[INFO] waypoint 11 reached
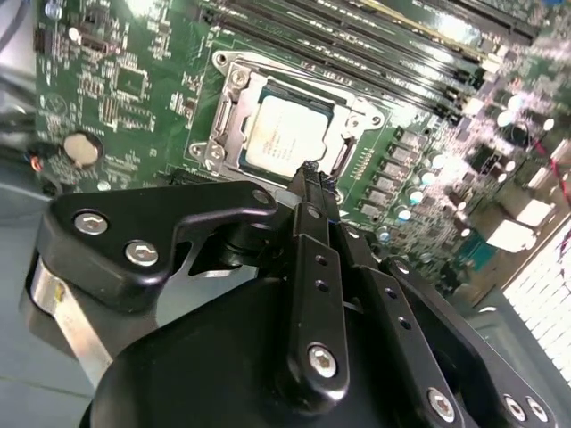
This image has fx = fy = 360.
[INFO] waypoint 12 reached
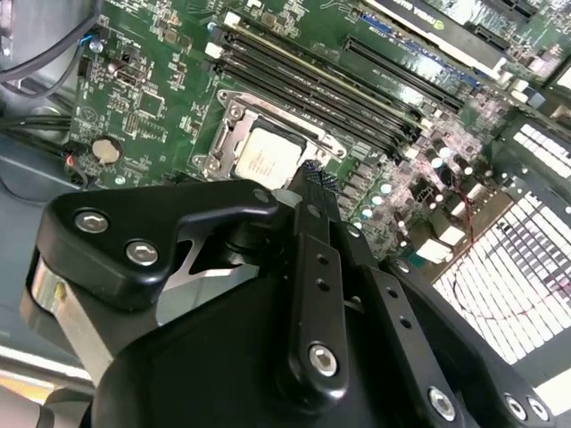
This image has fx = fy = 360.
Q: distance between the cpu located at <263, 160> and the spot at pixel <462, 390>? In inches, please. 8.1 inches.
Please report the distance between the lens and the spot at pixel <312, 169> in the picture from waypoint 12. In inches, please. 6.4 inches.
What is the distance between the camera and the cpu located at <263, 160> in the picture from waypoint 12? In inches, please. 10.4 inches.
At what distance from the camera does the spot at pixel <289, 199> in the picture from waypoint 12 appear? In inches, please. 5.2 inches.
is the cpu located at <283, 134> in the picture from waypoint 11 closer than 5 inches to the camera No.
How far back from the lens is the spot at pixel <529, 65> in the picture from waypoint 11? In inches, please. 7.5 inches.
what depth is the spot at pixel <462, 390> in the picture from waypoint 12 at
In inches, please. 3.3 inches.
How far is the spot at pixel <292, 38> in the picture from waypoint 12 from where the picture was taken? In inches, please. 8.8 inches.
